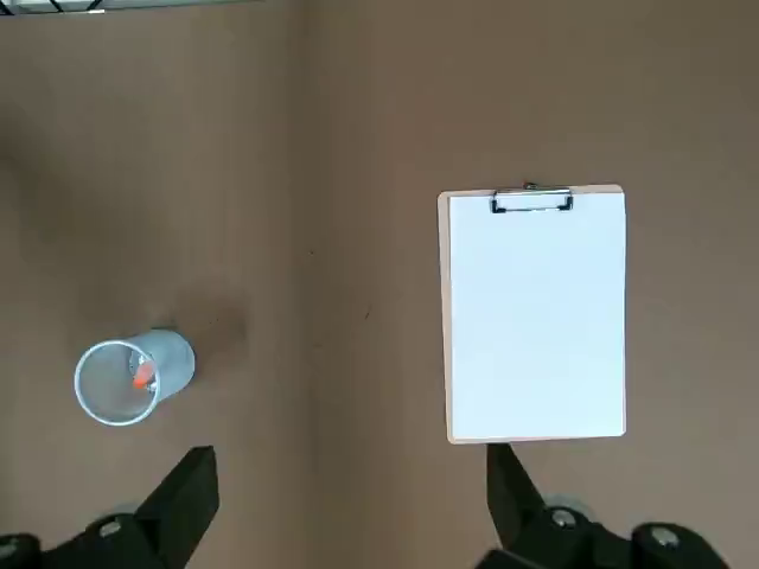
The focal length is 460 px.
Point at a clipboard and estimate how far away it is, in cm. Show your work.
Position in the image: (534, 254)
Opposite edges: (530, 184), (540, 438)
Size in the image = sqrt((540 - 530)^2 + (438 - 184)^2) = 254 px
Actual size ≈ 31.6 cm
Distance from the camera = focal length * actual size / size in the image = 460 * 31.6 / 254 = 57.2 cm
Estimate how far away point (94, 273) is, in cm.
56.2
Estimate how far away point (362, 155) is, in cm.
55.5
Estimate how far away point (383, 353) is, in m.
0.57
